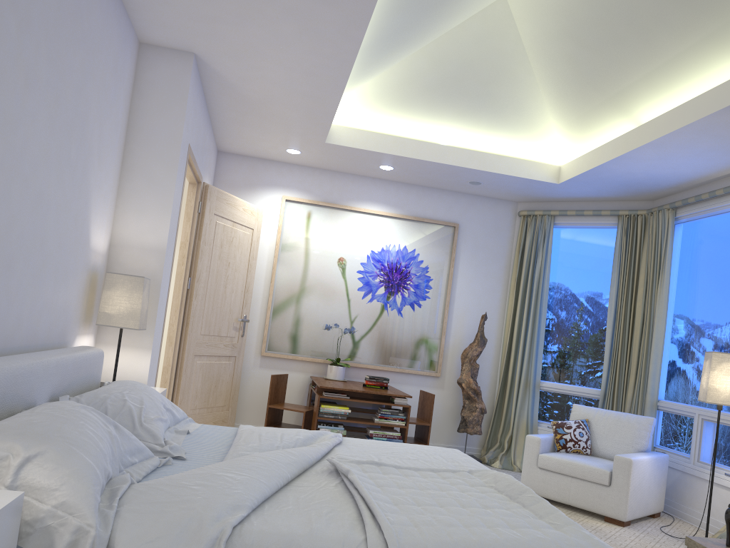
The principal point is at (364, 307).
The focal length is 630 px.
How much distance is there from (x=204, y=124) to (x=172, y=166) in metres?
1.03

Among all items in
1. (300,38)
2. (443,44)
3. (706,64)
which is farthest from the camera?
(443,44)

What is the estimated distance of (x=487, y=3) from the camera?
13.9ft

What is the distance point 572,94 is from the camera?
4617mm

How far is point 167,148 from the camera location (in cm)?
356

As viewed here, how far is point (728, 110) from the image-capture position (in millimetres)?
3457

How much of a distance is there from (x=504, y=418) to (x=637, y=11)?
3.57m

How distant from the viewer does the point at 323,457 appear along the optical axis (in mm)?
2587

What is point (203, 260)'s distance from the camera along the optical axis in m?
4.83

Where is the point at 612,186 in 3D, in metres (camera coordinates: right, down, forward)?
(2.03, -1.00, 5.19)

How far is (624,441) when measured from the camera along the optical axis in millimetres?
4588

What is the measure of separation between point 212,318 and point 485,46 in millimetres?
2899

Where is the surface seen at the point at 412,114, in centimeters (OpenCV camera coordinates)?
(38, -155, 506)

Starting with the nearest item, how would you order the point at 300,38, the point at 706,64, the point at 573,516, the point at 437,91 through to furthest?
the point at 300,38 → the point at 706,64 → the point at 573,516 → the point at 437,91

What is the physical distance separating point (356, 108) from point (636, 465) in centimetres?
333

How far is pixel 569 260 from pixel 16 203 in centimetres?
485

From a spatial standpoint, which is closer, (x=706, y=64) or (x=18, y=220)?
(x=18, y=220)

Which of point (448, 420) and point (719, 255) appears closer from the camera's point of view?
point (719, 255)

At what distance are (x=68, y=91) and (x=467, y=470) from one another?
2164 mm

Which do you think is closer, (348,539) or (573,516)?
(348,539)

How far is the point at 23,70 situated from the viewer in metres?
2.07

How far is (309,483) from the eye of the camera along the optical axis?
2093mm

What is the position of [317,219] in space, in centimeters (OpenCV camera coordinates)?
(-44, -81, 580)
